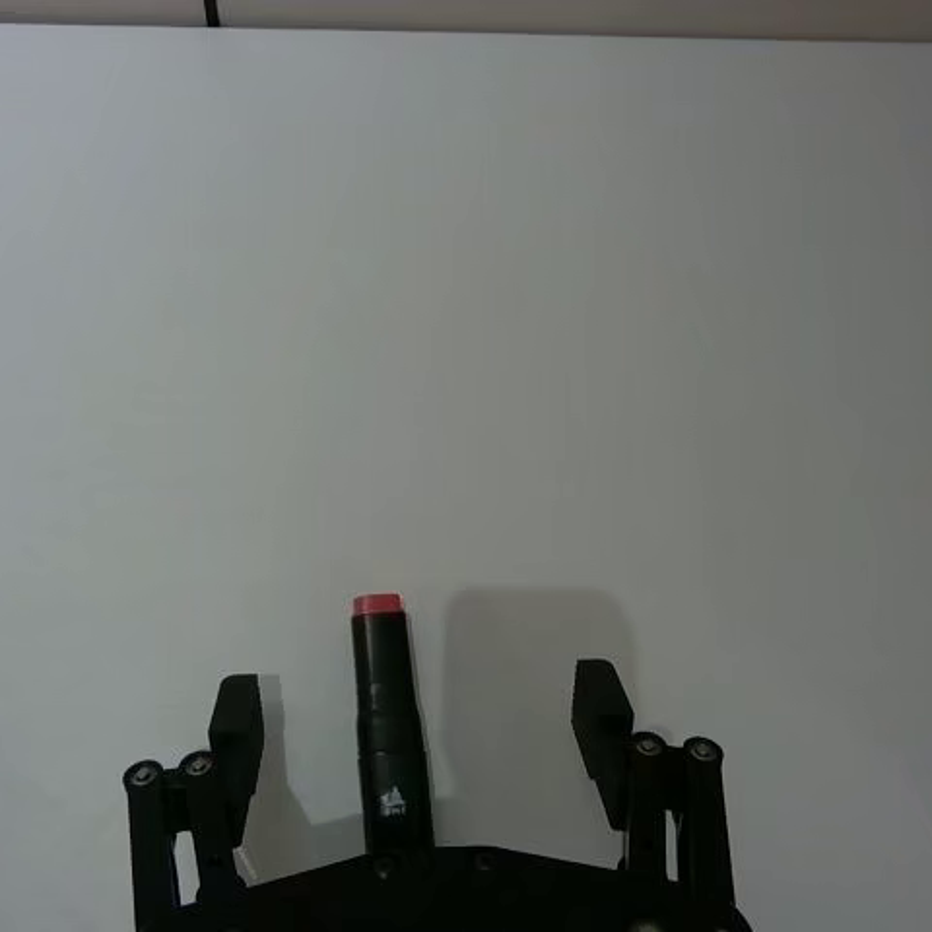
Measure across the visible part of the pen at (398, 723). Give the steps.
Real size ≈ 1.5 cm
Opposite edges: (358, 727), (420, 721)
Size in pixels = √((420 - 358)² + (727 - 721)²) = 62 px
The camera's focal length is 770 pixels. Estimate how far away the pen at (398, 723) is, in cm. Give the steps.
Distance from the camera = focal length × real size / size in pixels = 770 × 1.5 / 62 = 18.6 cm
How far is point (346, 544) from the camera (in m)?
0.216
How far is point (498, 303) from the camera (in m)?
0.251
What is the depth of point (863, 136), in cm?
29.7
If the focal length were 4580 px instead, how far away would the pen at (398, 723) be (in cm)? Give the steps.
Distance from the camera = focal length × real size / size in pixels = 4580 × 1.5 / 62 = 110.8 cm
